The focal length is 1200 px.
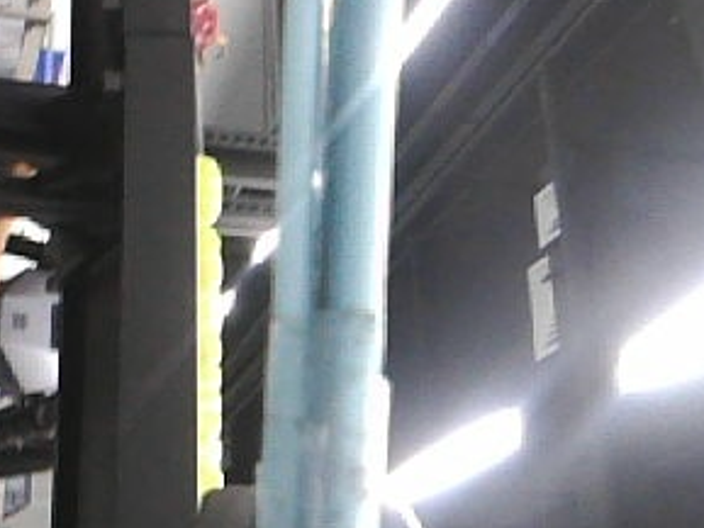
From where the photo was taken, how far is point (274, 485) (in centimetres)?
9.9

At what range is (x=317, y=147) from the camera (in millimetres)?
99

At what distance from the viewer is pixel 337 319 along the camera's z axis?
0.10 metres

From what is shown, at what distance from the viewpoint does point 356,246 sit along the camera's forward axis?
10.7 cm

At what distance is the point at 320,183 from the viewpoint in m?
0.10

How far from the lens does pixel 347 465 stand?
9.7 cm

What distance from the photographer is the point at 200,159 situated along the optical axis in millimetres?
1674

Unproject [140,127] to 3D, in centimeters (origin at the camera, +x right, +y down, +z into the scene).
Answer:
(-29.1, -18.8, 164.9)

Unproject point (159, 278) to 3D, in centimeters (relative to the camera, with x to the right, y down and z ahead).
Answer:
(-25.6, 2.0, 159.7)

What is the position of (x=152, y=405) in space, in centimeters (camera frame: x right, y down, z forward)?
(-25.7, 18.2, 154.2)

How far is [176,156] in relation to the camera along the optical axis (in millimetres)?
1653

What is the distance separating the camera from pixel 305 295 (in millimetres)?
102
